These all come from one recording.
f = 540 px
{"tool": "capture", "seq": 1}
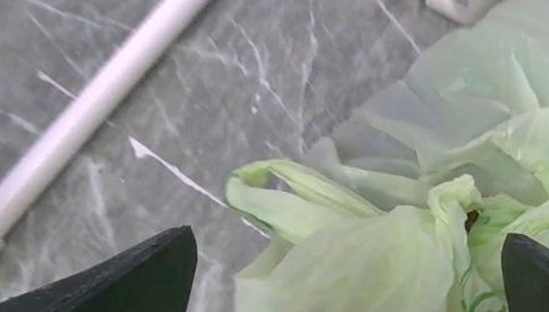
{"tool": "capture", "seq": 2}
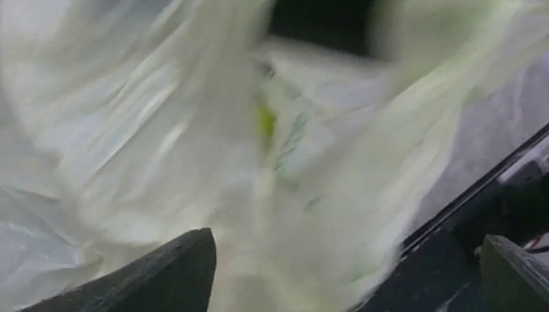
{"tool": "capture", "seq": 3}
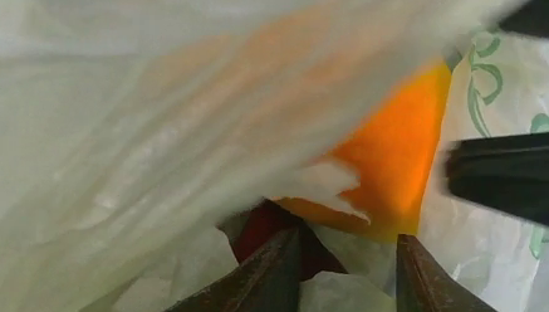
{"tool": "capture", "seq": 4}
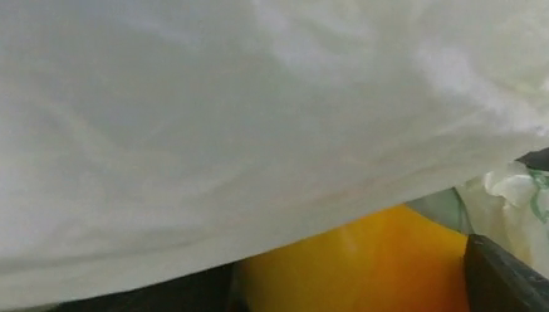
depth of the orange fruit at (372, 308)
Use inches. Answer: 4.9 inches or so.
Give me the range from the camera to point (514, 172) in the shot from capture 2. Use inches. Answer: Close to 24.3 inches.
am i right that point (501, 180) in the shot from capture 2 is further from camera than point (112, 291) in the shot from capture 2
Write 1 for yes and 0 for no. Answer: 1
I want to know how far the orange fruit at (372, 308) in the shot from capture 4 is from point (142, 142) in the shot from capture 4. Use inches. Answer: The distance is about 2.6 inches.
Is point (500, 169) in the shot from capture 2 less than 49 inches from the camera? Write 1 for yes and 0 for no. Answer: 1
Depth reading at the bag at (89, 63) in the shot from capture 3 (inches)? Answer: The depth is 6.0 inches.
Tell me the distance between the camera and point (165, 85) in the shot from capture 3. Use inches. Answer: I'd say 6.1 inches.
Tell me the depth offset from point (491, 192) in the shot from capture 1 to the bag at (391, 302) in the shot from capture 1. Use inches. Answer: My estimate is -1.8 inches.
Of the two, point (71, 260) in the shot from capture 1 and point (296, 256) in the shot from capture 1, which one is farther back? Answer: The farther one is point (71, 260) in the shot from capture 1.
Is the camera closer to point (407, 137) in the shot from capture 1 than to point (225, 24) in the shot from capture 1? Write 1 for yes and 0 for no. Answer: 1
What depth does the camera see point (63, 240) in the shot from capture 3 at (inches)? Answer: Roughly 6.1 inches from the viewpoint.
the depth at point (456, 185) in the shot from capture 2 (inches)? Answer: The depth is 22.4 inches.
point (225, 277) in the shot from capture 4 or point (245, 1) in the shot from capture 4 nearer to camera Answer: It looks like point (245, 1) in the shot from capture 4 is nearer.
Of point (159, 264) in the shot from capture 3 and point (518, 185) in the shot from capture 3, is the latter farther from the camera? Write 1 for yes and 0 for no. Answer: 0
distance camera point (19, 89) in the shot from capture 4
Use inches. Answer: Looks like 3.6 inches.
